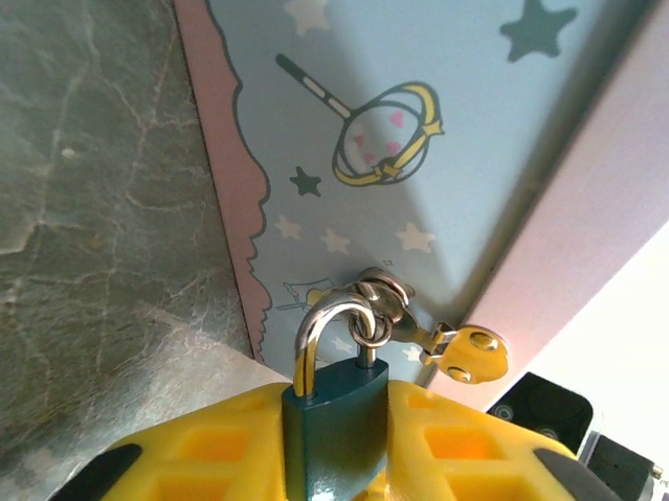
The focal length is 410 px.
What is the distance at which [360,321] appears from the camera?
8.8 cm

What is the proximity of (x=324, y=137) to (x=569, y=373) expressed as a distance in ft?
2.251

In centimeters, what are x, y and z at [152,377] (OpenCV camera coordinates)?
(-4.4, 3.1, 9.9)

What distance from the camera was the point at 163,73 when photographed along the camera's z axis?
0.067 metres

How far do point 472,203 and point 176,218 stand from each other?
5.7cm

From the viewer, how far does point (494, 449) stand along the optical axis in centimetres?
6.7

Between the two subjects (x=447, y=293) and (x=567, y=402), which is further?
(x=567, y=402)

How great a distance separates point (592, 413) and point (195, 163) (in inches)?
6.50

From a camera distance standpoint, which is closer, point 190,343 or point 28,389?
point 28,389

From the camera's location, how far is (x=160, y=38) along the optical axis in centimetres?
6.3

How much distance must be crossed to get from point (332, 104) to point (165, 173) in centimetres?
3.4

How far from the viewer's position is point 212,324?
0.117 metres

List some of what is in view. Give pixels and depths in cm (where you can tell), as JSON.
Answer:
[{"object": "tin", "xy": [450, 136], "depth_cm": 6.0}, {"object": "shackle", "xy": [327, 332]}, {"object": "small metal ring", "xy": [374, 342]}, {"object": "padlock", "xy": [335, 428], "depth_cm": 8.1}]

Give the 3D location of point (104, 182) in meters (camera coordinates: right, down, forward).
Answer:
(-0.036, -0.011, 0.064)

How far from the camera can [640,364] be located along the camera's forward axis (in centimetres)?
60.6

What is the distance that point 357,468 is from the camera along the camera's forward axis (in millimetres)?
87

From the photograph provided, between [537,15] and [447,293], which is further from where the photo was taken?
[447,293]

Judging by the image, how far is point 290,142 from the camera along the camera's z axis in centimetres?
7.4
